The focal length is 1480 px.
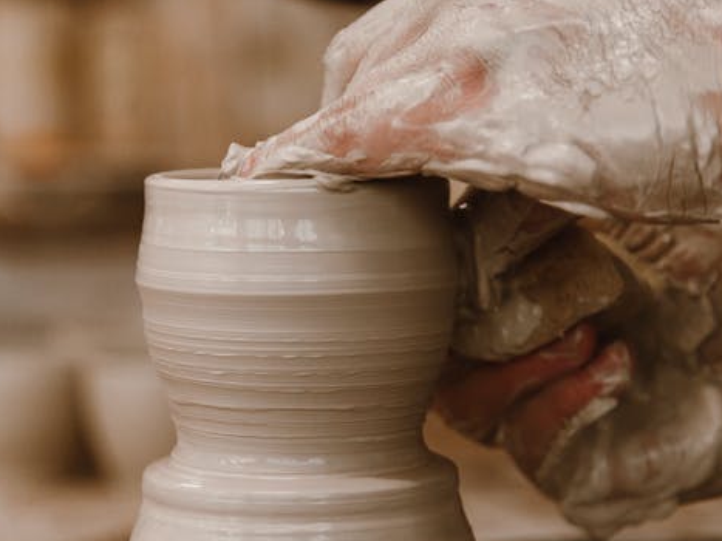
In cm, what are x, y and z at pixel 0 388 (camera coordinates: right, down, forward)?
(-63, 21, 261)

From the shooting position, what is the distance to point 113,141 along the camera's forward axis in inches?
167

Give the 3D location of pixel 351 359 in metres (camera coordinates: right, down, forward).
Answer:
(-0.01, 0.06, 1.08)

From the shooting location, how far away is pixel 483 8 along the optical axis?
1056 millimetres

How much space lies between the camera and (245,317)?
3.51 feet

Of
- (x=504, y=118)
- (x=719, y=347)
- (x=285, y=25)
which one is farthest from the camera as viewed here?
(x=285, y=25)

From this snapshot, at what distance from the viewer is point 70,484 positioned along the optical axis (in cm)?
270

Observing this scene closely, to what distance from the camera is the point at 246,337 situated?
3.52 ft

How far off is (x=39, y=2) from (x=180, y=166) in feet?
1.94

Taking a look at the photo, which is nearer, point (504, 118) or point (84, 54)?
point (504, 118)

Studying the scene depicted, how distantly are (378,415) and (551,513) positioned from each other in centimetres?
131

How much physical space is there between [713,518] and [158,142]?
237 cm

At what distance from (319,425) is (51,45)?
3.19 m

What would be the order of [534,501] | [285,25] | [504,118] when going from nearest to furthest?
[504,118] < [534,501] < [285,25]

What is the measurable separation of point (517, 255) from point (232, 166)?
9.2 inches

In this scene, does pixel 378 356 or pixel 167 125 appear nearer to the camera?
pixel 378 356

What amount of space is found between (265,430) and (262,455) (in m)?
0.02

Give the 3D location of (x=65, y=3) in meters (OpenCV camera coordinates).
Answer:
(-0.83, -0.75, 4.17)

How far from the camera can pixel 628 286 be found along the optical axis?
1.36m

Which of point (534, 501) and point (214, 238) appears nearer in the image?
point (214, 238)

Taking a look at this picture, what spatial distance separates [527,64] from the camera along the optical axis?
1.03 m

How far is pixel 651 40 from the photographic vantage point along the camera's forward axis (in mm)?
1037

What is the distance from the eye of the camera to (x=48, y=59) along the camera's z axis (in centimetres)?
408
